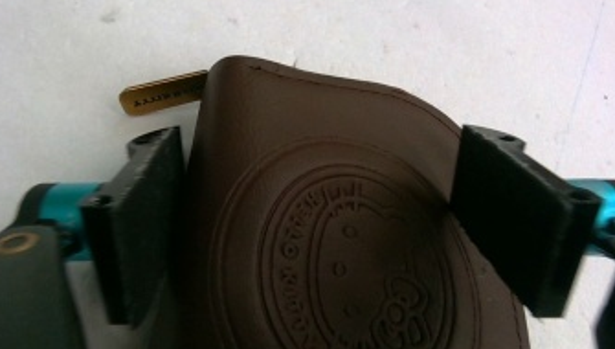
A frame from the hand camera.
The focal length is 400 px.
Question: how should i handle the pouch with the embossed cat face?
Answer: grip it gently by its sides so you don't crush it or scuff the surface.

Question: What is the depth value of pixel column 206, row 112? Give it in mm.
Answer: 91

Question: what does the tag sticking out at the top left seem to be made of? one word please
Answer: metal

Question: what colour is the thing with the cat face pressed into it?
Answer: dark brown

